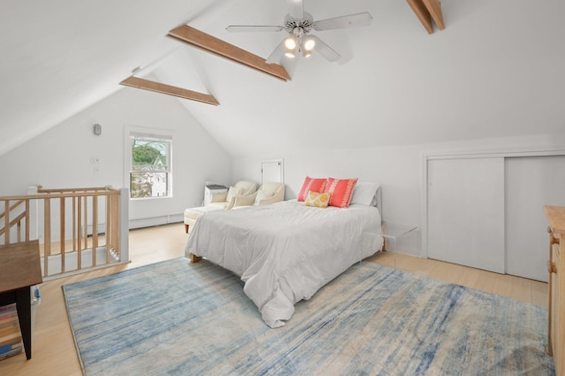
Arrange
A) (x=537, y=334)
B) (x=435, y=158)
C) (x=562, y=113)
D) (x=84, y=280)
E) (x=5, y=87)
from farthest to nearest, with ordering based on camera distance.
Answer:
(x=435, y=158), (x=84, y=280), (x=562, y=113), (x=537, y=334), (x=5, y=87)

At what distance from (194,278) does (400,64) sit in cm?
306

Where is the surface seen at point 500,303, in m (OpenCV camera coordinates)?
(1.88, 0.99, 2.22)

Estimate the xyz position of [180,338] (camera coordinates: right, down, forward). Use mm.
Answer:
(-697, 1034, 1820)

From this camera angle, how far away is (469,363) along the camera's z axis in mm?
1550

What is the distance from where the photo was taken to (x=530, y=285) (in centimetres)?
260

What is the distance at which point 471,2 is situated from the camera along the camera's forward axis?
193 centimetres

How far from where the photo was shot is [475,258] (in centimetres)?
306

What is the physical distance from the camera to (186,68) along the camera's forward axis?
4442 mm

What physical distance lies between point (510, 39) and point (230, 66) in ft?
10.4

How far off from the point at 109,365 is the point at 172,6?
2.26 m

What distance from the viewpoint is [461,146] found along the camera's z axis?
3.10 metres

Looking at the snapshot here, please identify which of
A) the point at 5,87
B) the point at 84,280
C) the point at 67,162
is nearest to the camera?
the point at 5,87

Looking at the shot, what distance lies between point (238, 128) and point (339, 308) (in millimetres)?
3984

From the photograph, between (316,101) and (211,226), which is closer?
(211,226)

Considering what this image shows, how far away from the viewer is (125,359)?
1.64m

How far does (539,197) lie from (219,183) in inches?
220

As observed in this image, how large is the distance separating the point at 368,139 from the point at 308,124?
3.09 ft

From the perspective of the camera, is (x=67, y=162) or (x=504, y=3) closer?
(x=504, y=3)

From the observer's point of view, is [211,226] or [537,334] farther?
[211,226]

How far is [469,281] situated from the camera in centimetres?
270

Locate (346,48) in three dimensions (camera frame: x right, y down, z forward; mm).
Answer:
(672, -1452, 2695)

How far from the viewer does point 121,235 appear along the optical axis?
320 centimetres
